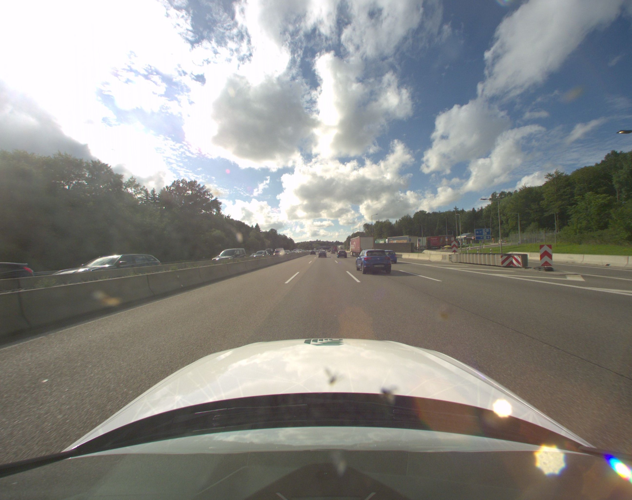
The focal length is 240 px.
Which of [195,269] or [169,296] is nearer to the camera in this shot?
[169,296]

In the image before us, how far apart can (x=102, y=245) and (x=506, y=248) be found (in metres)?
74.3

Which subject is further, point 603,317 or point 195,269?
point 195,269

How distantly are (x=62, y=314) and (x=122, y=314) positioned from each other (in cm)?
114

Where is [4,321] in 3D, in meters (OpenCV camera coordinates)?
(-6.18, 1.40, 4.62)

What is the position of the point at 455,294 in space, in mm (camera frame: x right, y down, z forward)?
(4366, 1458, 7620)

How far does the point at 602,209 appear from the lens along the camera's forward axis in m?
39.3

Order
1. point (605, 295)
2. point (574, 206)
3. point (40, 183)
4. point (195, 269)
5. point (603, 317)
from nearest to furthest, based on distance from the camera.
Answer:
point (603, 317) < point (605, 295) < point (195, 269) < point (40, 183) < point (574, 206)

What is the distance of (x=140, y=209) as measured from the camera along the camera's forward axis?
195 ft

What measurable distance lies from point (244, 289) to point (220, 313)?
3.73 metres

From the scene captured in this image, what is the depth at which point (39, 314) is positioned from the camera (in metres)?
5.16

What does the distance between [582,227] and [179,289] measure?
5678 centimetres

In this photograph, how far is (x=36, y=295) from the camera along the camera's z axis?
17.1 ft

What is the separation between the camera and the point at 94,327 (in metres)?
5.04

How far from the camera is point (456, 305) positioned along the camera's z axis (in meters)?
6.12

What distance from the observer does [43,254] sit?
33958 millimetres

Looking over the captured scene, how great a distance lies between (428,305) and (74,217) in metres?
51.3

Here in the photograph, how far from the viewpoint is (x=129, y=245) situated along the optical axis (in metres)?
48.6

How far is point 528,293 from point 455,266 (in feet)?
39.1

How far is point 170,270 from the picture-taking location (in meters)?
11.2

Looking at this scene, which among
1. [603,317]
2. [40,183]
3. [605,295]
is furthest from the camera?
[40,183]

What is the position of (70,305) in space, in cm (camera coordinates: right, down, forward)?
(-615, 137, 582)

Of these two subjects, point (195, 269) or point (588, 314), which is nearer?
point (588, 314)
